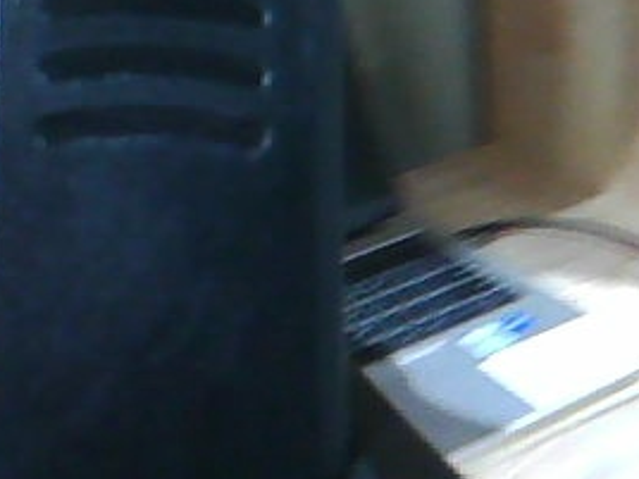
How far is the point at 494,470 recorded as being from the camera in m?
0.69

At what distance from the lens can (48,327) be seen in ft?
0.29

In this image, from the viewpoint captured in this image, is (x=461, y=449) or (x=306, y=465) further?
(x=461, y=449)

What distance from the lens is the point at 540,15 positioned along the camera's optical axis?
3.101 ft

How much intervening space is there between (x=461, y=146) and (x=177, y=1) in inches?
38.11

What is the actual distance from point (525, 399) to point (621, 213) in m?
0.26

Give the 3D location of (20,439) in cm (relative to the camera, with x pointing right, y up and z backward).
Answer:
(-2.3, -1.5, -8.9)

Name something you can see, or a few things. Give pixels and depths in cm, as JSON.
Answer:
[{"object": "stapler", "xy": [146, 229], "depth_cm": 9.2}]

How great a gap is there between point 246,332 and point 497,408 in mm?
624

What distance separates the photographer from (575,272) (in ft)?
2.78

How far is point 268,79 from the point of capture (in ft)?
0.32

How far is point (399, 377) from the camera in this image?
729mm

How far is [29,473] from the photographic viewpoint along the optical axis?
0.09m

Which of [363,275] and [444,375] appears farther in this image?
[363,275]

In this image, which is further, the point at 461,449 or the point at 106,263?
the point at 461,449

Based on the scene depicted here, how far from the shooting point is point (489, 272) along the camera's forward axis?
83.0cm

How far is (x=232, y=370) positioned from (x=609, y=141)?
34.38 inches

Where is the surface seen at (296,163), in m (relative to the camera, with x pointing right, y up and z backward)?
(-0.002, 0.006, -0.097)
